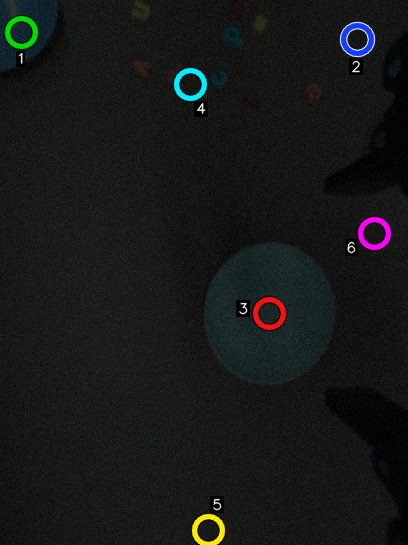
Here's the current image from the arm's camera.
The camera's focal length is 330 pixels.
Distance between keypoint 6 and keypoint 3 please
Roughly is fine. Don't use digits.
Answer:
twenty-three centimetres
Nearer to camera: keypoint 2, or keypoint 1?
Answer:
keypoint 1
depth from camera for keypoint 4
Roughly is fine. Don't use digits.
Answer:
forty-eight centimetres
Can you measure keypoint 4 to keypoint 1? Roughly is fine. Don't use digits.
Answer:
twenty-three centimetres
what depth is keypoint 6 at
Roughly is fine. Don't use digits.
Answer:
fifty-three centimetres
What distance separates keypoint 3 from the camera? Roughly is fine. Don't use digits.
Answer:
forty-eight centimetres
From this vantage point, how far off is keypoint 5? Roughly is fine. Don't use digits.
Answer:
forty-five centimetres
